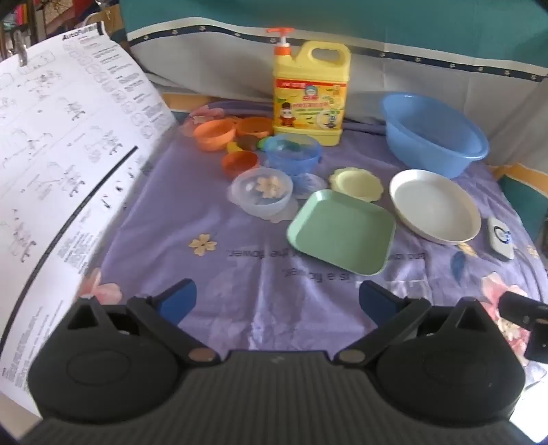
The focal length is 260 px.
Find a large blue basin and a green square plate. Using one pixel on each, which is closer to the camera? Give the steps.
Large blue basin: at (433, 131), depth ≈ 55.3 cm
Green square plate: at (340, 230), depth ≈ 36.7 cm
Comparison: 36.7 < 55.3
Closer to the camera: green square plate
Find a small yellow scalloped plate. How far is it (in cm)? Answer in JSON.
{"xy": [356, 182], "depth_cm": 44.6}
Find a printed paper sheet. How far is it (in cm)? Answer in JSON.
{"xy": [61, 154], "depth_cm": 33.9}
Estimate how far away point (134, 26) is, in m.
0.489
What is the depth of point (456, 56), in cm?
39.9
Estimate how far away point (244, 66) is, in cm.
53.5
